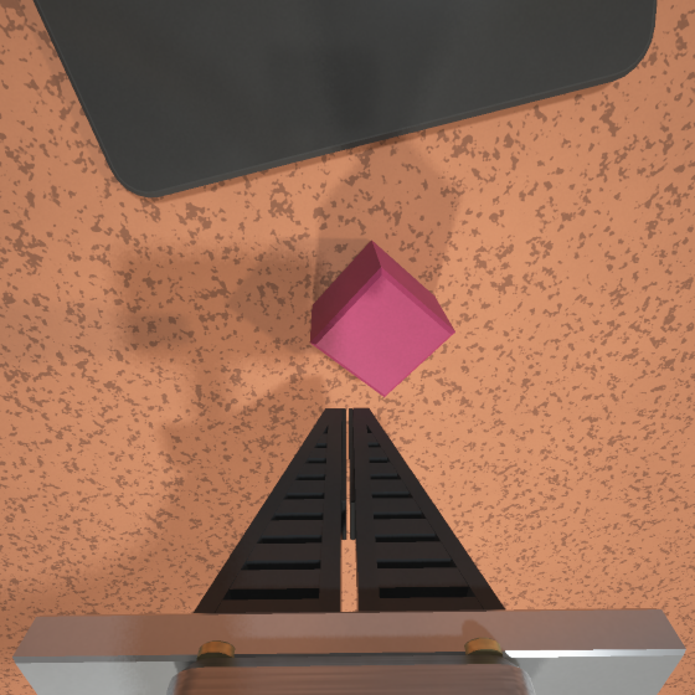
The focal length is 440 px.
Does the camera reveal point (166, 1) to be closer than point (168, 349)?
Yes

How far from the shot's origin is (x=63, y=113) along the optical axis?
12.4 cm

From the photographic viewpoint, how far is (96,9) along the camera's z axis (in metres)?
0.107

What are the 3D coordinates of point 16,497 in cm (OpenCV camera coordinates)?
(-14.3, 6.5, 19.2)

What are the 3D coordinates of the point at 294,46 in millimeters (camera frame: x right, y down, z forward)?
(-13, -76, 113)

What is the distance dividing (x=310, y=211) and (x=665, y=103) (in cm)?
10.9

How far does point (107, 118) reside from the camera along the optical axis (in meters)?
0.118

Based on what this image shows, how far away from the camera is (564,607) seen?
9.89 inches

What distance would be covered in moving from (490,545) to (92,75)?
0.243 metres

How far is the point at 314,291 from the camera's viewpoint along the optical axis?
0.503 ft

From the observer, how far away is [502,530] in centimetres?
21.7

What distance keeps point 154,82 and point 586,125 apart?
0.401 ft

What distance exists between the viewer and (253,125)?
12.1 centimetres

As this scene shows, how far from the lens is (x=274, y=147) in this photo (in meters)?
0.124

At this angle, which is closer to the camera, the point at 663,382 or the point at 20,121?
the point at 20,121

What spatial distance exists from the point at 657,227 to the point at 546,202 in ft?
0.132

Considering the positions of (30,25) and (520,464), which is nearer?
(30,25)

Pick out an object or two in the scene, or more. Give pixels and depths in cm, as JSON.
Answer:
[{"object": "cube", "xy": [377, 320], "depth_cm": 12.6}]
